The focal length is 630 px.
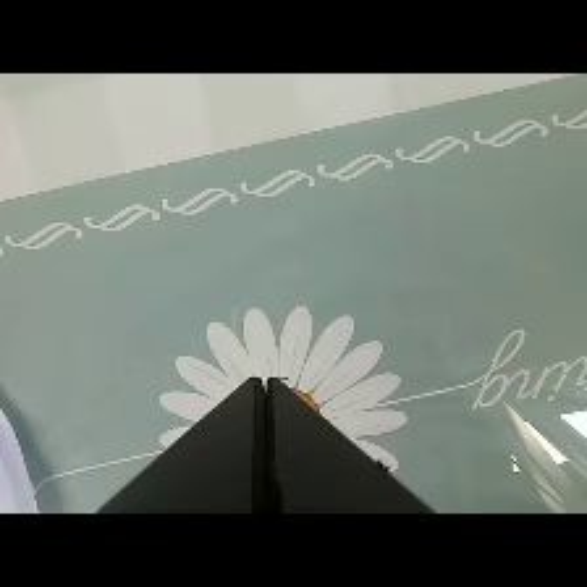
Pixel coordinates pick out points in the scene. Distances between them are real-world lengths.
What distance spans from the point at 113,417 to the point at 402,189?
17.3 cm

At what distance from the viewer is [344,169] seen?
0.283 meters

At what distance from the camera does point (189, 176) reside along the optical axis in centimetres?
27.9

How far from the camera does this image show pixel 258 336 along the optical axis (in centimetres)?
29.8

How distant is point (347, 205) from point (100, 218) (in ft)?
0.364

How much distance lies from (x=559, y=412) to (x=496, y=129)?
0.145 metres

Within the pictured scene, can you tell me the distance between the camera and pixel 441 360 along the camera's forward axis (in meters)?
0.307

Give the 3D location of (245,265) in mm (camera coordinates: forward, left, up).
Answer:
(290, 13, 17)

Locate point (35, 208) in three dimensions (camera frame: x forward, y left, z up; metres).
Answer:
(0.277, 0.105, 0.042)

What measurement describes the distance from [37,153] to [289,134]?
0.359 feet

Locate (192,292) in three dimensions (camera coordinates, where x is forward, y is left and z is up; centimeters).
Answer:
(29.1, 3.7, 0.5)

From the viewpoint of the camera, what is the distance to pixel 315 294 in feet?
0.970

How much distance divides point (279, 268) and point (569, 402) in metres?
0.163

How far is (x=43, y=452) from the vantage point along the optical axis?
0.305m

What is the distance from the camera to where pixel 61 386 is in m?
0.298

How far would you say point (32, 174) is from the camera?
0.274 m

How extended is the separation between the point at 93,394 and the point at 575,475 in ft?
0.816

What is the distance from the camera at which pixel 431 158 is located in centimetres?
28.4
